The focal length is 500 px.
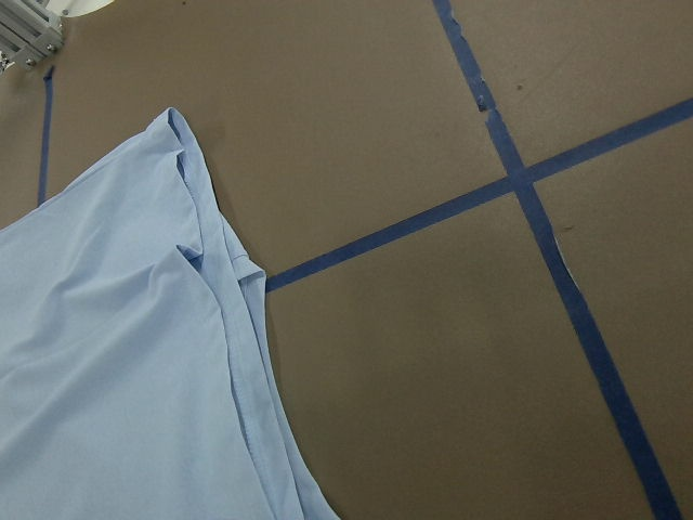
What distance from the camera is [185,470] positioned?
30.4 centimetres

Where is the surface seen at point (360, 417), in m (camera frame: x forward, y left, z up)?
(0.272, -0.007, -0.086)

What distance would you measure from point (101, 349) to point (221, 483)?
0.147m

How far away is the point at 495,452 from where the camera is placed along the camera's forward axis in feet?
0.781

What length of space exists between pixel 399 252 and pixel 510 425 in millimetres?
111

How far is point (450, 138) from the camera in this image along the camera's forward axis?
0.307 m

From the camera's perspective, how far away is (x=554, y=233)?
0.261 meters

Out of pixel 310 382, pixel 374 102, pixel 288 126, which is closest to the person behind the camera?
pixel 310 382

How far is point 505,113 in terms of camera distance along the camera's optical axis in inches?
11.69

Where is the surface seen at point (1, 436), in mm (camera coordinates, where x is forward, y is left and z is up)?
(382, 266, -137)

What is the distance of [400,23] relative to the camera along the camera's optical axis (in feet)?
1.172

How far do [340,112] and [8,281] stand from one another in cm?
33.8

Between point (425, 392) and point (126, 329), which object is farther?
point (126, 329)

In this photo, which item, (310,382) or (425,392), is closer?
(425,392)

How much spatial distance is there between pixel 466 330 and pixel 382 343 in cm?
4.7

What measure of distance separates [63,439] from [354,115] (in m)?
0.307

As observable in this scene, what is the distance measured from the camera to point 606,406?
0.225 meters

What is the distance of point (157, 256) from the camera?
14.78 inches

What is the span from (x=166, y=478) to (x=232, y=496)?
0.051 metres

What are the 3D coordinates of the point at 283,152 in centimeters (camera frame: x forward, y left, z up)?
(36.3, 4.7, 7.7)

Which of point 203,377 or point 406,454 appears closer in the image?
point 406,454

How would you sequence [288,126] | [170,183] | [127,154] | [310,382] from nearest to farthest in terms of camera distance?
[310,382] → [288,126] → [170,183] → [127,154]

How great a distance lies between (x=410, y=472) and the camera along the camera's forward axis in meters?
0.251
